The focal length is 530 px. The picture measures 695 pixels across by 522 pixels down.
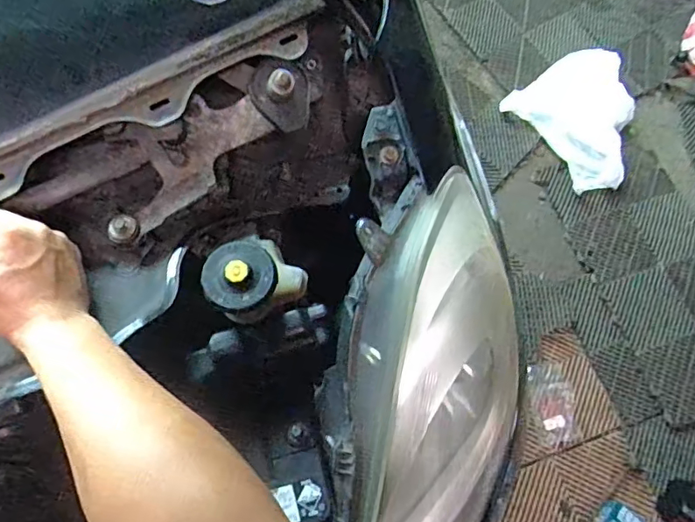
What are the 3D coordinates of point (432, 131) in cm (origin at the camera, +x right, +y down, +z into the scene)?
(8.3, -12.5, 51.5)

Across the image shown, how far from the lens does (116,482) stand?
13.16 inches

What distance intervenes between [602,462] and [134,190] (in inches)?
51.75

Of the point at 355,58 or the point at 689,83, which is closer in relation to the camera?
the point at 355,58

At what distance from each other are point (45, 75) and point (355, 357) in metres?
0.37

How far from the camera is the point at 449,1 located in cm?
189.8

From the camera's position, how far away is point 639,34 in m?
1.84

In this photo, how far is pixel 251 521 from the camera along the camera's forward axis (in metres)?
0.31

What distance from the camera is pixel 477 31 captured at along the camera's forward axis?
185.9cm

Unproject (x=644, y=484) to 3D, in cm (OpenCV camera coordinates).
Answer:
(75.2, 56.6, 134.6)

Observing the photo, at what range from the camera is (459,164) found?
0.52m

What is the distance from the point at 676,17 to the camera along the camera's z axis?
6.040ft

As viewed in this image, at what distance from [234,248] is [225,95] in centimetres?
15.2

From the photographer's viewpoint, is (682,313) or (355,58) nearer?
(355,58)

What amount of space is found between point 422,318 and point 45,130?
37.3 centimetres

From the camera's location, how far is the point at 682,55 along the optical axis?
1.78m

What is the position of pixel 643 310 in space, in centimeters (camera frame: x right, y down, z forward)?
(83.2, 13.9, 149.3)

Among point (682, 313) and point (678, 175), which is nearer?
point (682, 313)

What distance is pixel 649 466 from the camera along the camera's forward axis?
135.7cm

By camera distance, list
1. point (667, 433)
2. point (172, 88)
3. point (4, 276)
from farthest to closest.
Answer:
point (667, 433) → point (172, 88) → point (4, 276)

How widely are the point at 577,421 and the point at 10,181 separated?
1.36 m

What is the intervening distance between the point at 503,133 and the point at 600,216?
15.41 inches

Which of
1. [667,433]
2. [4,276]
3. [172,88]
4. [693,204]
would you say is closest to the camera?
[4,276]
